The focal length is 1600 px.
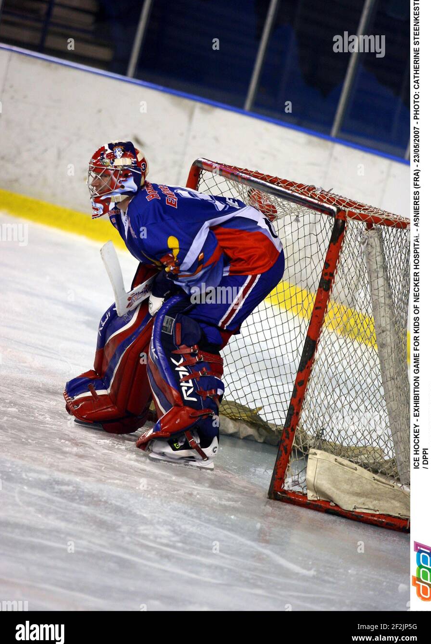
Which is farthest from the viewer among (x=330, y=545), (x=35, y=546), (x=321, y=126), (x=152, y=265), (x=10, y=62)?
(x=321, y=126)

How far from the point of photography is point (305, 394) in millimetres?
5266

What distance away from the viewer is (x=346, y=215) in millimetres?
5276

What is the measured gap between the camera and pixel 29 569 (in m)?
3.42

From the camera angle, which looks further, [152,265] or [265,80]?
[265,80]

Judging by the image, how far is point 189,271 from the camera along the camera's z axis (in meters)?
5.29

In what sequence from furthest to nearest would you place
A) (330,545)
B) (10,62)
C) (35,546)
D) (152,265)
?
(10,62), (152,265), (330,545), (35,546)

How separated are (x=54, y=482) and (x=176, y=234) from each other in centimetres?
112

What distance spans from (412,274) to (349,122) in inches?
490

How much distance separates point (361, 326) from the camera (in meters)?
7.38

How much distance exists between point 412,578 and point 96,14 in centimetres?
1243

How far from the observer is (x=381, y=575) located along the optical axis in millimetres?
4384

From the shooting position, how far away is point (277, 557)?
4.25 metres

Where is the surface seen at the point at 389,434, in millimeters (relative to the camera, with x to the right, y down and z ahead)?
(734, 473, 6739)

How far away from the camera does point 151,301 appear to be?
5707 millimetres

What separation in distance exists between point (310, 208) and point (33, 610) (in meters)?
2.77

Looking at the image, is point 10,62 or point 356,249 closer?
point 356,249

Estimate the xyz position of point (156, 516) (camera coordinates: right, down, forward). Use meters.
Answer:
(-0.16, 0.53, 4.36)

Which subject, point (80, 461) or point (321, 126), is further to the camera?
point (321, 126)

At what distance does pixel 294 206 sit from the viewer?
665 cm

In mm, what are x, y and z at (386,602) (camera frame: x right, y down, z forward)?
(431, 705, 4029)

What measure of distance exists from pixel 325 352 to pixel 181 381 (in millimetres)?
4366

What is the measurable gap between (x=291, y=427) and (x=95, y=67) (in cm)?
1095
